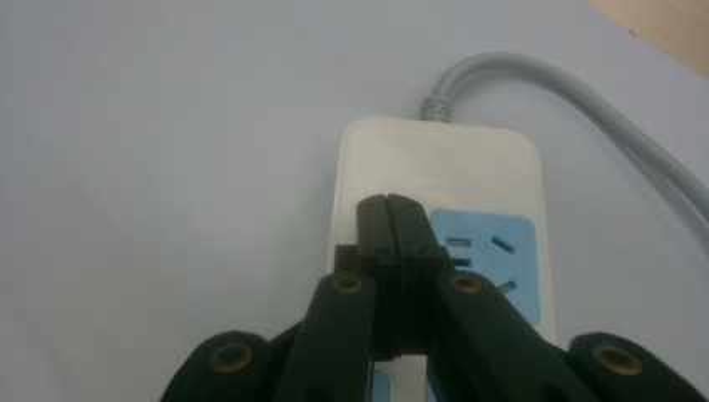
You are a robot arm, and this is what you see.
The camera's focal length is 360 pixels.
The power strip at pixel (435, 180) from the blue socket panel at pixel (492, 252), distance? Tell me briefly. Approximately 1.2 inches.
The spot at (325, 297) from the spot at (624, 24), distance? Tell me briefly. Approximately 9.4 inches.
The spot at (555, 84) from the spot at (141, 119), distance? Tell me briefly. Approximately 7.5 inches.
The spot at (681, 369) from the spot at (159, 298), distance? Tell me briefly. Approximately 7.7 inches.
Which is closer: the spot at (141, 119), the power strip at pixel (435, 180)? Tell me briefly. The power strip at pixel (435, 180).
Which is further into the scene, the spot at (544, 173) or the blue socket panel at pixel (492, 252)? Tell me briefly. The spot at (544, 173), I'd say.
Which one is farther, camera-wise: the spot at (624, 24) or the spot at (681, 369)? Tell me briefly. The spot at (624, 24), by depth.
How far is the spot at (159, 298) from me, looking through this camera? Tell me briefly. Depth: 5.3 inches.
